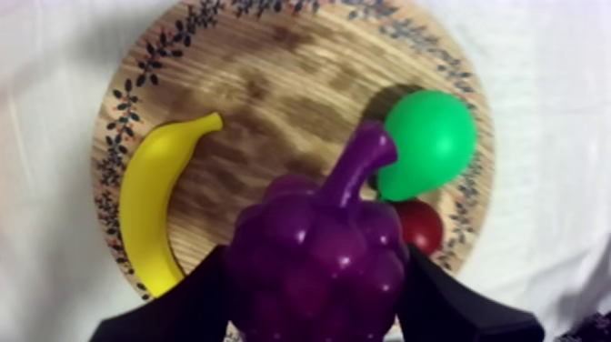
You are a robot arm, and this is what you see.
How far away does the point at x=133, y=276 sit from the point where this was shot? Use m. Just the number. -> 0.259
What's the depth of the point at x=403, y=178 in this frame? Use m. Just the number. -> 0.224
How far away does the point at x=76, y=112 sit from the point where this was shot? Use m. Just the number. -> 0.231
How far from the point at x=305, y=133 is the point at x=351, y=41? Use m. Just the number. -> 0.075
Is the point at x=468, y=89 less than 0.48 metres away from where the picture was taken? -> Yep
